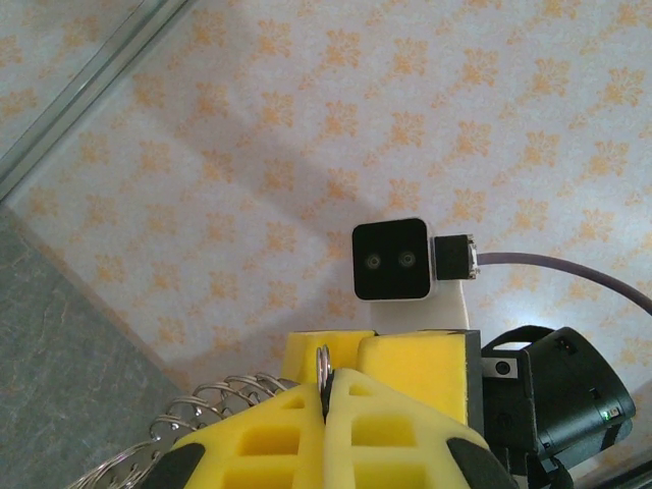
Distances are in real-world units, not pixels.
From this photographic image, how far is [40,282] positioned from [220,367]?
297mm

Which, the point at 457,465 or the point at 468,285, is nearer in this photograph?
the point at 457,465

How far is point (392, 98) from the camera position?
0.559 m

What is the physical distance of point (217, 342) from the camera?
0.666 m

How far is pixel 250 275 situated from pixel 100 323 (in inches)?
9.18

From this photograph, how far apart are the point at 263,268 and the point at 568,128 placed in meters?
0.484

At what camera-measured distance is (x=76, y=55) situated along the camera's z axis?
0.517 m

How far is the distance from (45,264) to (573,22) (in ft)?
2.644

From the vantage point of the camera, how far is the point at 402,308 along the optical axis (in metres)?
0.209

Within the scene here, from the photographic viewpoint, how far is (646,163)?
1.814 feet

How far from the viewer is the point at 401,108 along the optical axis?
0.562 m

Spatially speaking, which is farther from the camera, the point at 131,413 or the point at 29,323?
the point at 131,413

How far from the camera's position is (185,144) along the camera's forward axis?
1.941 ft

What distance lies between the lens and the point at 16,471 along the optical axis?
391 millimetres

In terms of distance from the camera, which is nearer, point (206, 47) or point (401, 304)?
point (401, 304)

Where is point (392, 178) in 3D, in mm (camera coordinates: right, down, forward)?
(105, -98, 587)

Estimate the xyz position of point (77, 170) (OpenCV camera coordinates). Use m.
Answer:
(-0.374, -0.115, 0.611)

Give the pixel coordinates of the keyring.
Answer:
(324, 359)
